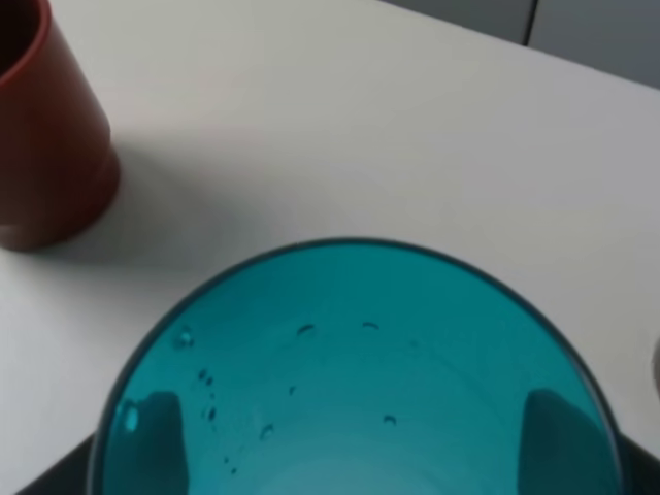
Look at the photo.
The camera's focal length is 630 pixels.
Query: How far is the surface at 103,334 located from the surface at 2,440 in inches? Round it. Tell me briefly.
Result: It comes to 2 inches.
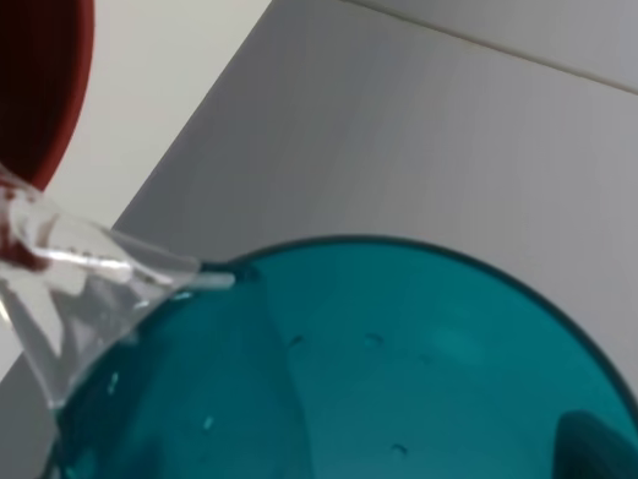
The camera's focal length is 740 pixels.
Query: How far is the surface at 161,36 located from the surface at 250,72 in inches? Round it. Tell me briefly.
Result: It comes to 8 inches.
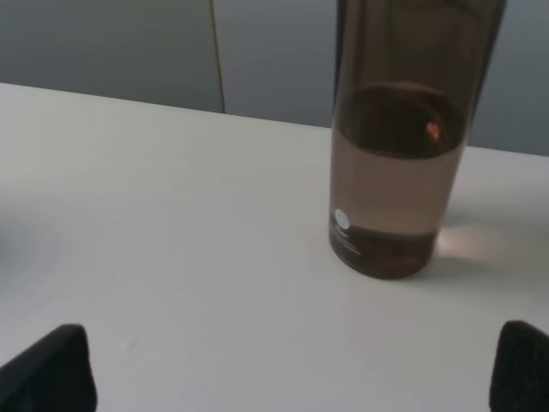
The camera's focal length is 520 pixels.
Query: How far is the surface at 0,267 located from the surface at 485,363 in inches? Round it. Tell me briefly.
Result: It comes to 11 inches.
